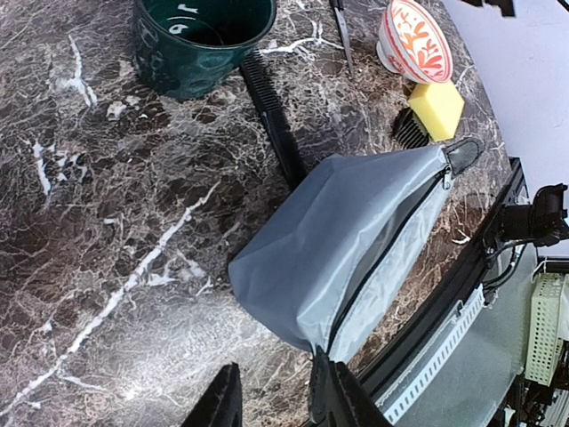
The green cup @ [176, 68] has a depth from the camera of 16.7 cm.
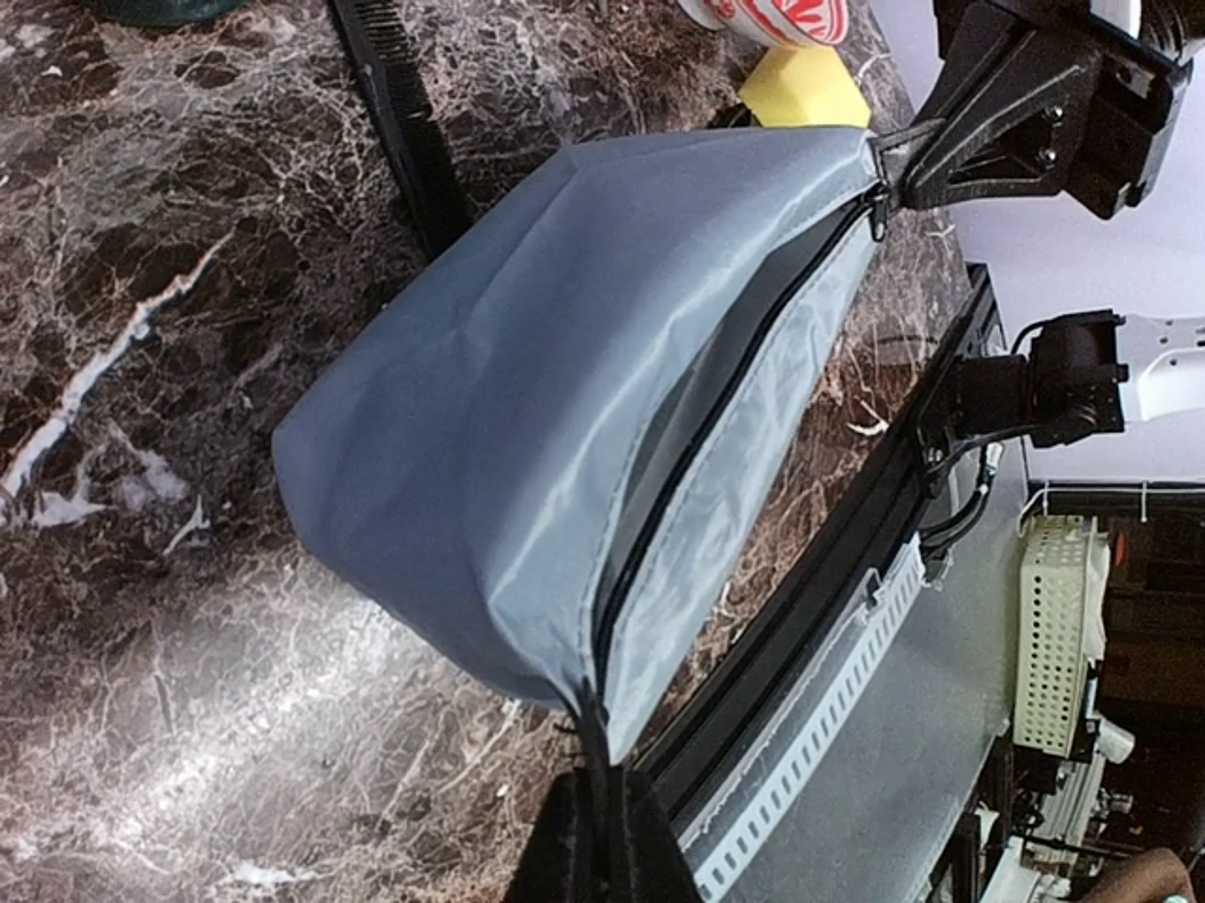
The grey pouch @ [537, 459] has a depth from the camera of 10.6 cm.
